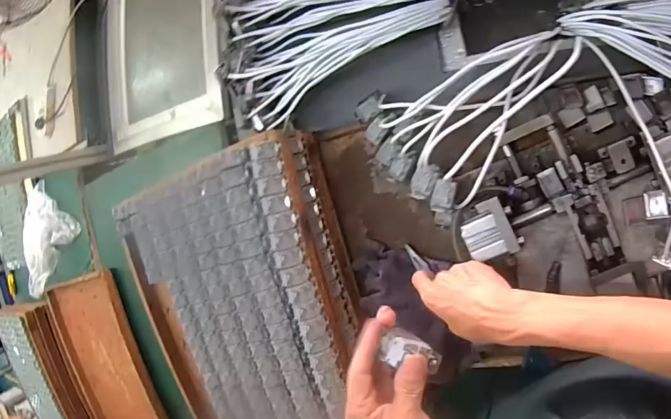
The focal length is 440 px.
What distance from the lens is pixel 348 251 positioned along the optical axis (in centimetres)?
67.9

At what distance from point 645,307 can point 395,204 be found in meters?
0.397

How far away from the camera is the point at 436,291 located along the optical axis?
1.460 feet

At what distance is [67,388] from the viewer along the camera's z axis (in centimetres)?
114.6

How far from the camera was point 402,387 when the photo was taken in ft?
1.032

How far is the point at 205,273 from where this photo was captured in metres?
0.623

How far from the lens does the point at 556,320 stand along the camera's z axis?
344 millimetres

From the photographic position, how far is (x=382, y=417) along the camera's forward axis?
32.6 cm

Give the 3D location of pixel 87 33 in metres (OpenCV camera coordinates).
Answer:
(-0.709, -0.503, 1.015)

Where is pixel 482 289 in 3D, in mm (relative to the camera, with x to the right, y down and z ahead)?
(146, 78, 413)

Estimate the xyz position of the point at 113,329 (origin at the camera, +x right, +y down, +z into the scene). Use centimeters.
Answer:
(-56.6, 27.5, 97.0)

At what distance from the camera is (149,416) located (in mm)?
980

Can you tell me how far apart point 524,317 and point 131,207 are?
0.632m

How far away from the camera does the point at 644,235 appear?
422mm
